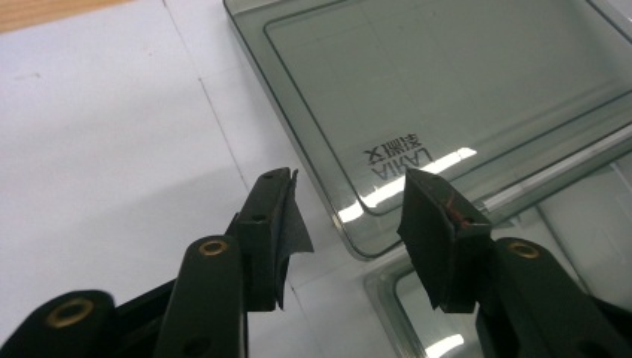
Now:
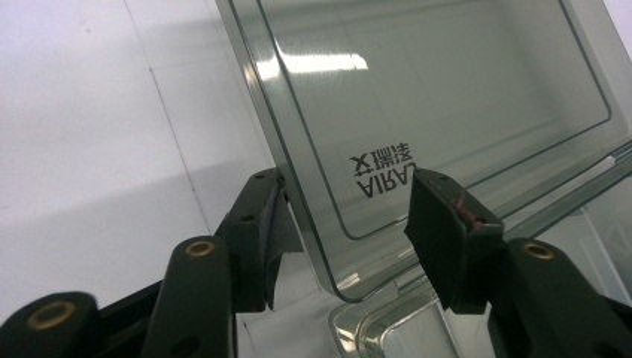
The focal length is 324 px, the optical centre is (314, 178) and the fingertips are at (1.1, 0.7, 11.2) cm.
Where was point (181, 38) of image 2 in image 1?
[221, 49]
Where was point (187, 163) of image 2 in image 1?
[234, 154]
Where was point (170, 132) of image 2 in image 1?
[219, 129]
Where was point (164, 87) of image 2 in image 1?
[212, 92]
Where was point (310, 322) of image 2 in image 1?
[351, 285]
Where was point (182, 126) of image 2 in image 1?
[229, 123]
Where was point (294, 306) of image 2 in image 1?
[335, 272]
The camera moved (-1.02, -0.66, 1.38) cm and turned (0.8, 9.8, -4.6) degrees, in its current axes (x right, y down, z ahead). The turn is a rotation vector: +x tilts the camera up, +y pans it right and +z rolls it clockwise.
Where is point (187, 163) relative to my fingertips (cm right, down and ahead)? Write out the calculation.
Same point in image 1: (234, 154)
Lens distortion: small
With the camera's turn undone = (234, 154) rotated by (-0.8, -9.8, 4.6) degrees = (174, 148)
Shift in y = 148 - 163 = -15 px
Pixels from centre = 148 - 178 = -30 px
Depth = (focal length * move down - pixels from centre * move ahead) / shift = (324 * (-0.66) - (-30) * 1.38) / (-15) = (-213.84 - (-41.4)) / (-15) = -172.44 / (-15) = 11.5 cm
Right of the camera = (x - centre x) * depth / focal length = (187 - 314) * 11.5 / 324 = -4.5 cm
Down from the camera = (y - centre y) * depth / focal length = (163 - 178) * 11.5 / 324 = -0.5 cm
Offset = (right, down, depth) - fingertips = (-4.5, -0.5, 11.5) - (1.1, 0.7, 11.2) = (-5.6, -1.2, 0.3) cm
Would closing now pinch that exact spot? no
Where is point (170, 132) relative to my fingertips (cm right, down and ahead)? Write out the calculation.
Same point in image 1: (219, 129)
Lens distortion: small
With the camera's turn undone = (219, 129) rotated by (-0.8, -9.8, 4.6) degrees = (160, 120)
Shift in y = 120 - 132 = -12 px
Pixels from centre = 120 - 178 = -58 px
Depth = (focal length * move down - pixels from centre * move ahead) / shift = (324 * (-0.66) - (-58) * 1.38) / (-12) = (-213.84 - (-80.04)) / (-12) = -133.8 / (-12) = 11.2 cm
Right of the camera = (x - centre x) * depth / focal length = (170 - 314) * 11.2 / 324 = -5.0 cm
Down from the camera = (y - centre y) * depth / focal length = (132 - 178) * 11.2 / 324 = -1.6 cm
Offset = (right, down, depth) - fingertips = (-5.0, -1.6, 11.2) - (1.1, 0.7, 11.2) = (-6.1, -2.3, 0.0) cm
Would closing now pinch that exact spot? no
